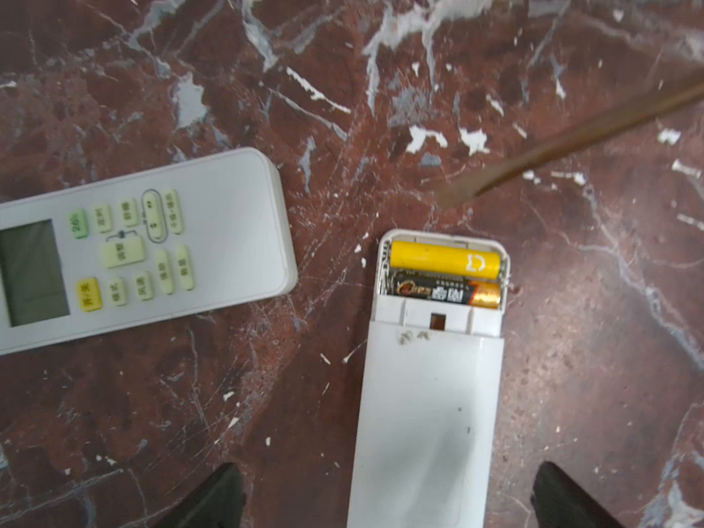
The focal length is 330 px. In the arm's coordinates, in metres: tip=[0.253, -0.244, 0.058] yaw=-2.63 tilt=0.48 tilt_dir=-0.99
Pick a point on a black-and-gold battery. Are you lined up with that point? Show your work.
Black-and-gold battery: at (481, 293)
Going straight down, the gripper lands at: (389, 437)
Offset right in the image ≈ 0.036 m
Offset up in the image ≈ 0.051 m
Image right, in the arm's axes = (cos(yaw), sin(yaw)) = (cos(-2.63), sin(-2.63)) = (-0.872, -0.490)
Image up, in the arm's axes = (-sin(yaw), cos(yaw)) = (0.490, -0.872)
Move = offset right × image right + offset up × image up = 0.036 × (-0.872, -0.490) + 0.051 × (0.490, -0.872) = (-0.006, -0.062) m
Target = tip + move = (0.253, -0.244) + (-0.006, -0.062) = (0.247, -0.306) m
Distance to move = √((-0.006)² + (-0.062)²) = 0.062 m
Lined up (within 0.02 m)? 0.062 ≥ 0.02, so no
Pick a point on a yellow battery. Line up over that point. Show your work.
Yellow battery: at (418, 256)
Going straight down, the gripper lands at: (389, 437)
Offset right in the image ≈ 0.012 m
Offset up in the image ≈ 0.064 m
Image right, in the arm's axes = (cos(yaw), sin(yaw)) = (cos(-2.63), sin(-2.63)) = (-0.872, -0.490)
Image up, in the arm's axes = (-sin(yaw), cos(yaw)) = (0.490, -0.872)
Move = offset right × image right + offset up × image up = 0.012 × (-0.872, -0.490) + 0.064 × (0.490, -0.872) = (0.021, -0.062) m
Target = tip + move = (0.253, -0.244) + (0.021, -0.062) = (0.274, -0.306) m
Distance to move = √(0.021² + (-0.062)²) = 0.065 m
Lined up to begin with (within 0.02 m)? 0.065 ≥ 0.02, so no
